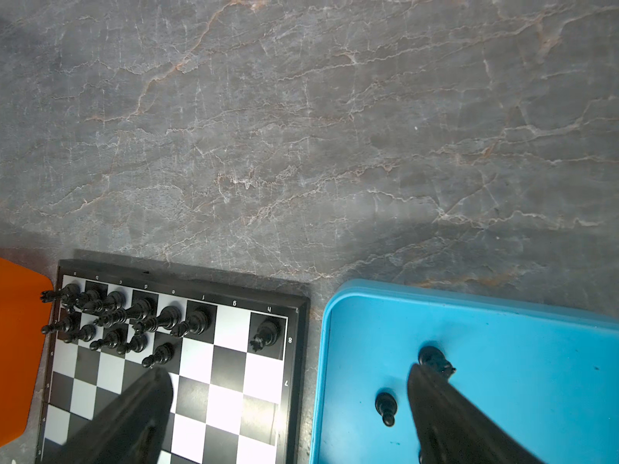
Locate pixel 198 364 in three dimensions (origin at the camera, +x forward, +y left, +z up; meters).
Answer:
(0.221, 0.098, -0.109)

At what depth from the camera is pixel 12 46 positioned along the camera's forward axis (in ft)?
1.052

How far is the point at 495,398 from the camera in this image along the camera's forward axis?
19.2cm

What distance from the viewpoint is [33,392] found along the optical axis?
279mm

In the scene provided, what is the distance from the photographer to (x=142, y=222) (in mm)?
262

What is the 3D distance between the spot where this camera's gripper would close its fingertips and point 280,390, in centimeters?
13.2

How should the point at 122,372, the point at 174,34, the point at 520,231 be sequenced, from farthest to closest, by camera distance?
the point at 174,34 > the point at 122,372 > the point at 520,231

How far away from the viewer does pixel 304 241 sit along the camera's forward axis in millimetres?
227

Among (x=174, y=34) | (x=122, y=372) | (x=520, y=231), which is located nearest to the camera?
(x=520, y=231)

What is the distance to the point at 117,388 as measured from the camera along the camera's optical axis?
0.776ft

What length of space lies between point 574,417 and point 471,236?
0.121 meters

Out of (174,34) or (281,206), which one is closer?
(281,206)

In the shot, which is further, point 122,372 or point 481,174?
point 122,372

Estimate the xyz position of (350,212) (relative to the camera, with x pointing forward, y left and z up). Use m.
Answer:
(0.221, -0.033, 0.016)

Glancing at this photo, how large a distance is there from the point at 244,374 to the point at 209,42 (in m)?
0.300

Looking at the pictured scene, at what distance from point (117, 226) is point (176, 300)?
117mm

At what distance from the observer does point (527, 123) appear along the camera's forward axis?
20.0cm

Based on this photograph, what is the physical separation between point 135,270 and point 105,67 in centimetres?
23.0

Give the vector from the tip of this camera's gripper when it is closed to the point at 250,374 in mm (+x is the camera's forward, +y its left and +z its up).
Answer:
(118, 40, -60)

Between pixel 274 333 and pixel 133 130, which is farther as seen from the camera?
pixel 133 130

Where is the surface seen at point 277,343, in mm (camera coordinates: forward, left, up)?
(209, 27, -84)

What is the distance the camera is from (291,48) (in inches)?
9.44

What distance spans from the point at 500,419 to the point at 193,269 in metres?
0.265

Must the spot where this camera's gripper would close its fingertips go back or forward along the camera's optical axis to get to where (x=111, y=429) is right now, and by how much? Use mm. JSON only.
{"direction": "back", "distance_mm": 33}

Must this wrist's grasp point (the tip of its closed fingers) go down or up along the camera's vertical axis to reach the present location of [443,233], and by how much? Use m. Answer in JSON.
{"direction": "up", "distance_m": 0.049}

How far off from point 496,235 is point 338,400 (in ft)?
0.545

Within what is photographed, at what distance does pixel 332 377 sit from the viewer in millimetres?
212
